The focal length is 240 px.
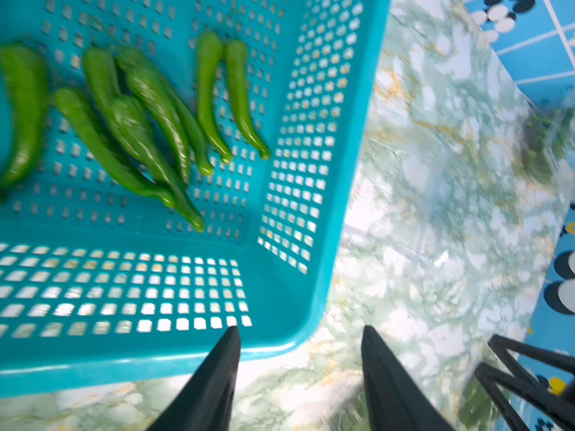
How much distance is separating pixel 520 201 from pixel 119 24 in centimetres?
70.2

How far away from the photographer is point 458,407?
499 mm

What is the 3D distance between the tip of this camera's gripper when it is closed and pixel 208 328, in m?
0.10

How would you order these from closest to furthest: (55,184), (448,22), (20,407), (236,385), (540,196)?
(55,184) → (20,407) → (236,385) → (448,22) → (540,196)

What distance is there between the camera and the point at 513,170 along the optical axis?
18.17 inches

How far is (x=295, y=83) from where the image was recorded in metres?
0.23

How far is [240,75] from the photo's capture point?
0.679 feet

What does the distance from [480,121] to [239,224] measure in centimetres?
43.6

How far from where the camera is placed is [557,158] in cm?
41.5

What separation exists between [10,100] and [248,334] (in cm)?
21.7

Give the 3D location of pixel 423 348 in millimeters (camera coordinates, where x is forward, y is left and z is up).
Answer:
(423, -237, -216)

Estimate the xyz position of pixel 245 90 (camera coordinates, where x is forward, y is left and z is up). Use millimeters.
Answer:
(213, 37, 105)

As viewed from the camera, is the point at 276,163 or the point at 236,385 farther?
the point at 236,385

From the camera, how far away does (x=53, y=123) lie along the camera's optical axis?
183mm

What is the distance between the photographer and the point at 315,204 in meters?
0.19

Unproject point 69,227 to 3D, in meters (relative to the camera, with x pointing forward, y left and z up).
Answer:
(0.202, 0.177, -0.009)

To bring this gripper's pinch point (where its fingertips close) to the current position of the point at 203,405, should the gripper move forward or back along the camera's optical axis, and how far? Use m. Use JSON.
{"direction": "back", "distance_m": 0.033}

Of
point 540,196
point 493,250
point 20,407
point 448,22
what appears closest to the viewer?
point 20,407

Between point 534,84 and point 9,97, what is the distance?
69.1 cm

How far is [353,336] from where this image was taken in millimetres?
349

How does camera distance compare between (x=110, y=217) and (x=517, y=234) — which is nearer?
(x=110, y=217)

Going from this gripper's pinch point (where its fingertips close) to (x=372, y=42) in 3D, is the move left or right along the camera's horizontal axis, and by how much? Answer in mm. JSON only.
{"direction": "right", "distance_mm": 56}

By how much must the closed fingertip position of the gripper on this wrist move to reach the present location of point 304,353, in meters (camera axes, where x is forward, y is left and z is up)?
(0.220, -0.020, -0.119)

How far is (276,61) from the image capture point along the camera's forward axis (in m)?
0.24

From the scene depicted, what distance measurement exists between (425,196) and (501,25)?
27.2 centimetres

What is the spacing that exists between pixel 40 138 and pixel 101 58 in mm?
68

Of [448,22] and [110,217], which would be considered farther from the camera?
[448,22]
